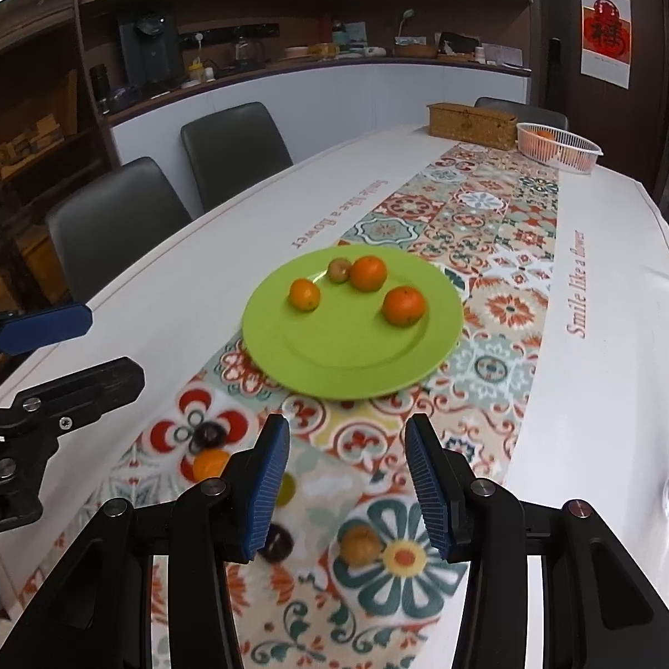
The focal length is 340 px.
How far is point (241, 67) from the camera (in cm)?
121.6
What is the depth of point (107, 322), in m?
0.390
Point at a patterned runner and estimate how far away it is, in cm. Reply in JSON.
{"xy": [479, 212], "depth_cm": 51.0}
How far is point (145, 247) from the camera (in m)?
0.782
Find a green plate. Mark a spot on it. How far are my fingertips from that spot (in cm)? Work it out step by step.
Where the fingertips would meet: at (350, 424), depth ~ 12.9 cm
Green plate: at (340, 350), depth ~ 31.9 cm
Forward = object depth - fingertip depth = 31.9 - 12.9 = 19.0 cm
Right of the fingertips ~ -0.7 cm
Down from the fingertips ~ -1.8 cm
Distance = sqrt(forward**2 + right**2 + down**2) = sqrt(19.0**2 + (-0.7)**2 + (-1.8)**2) = 19.1 cm
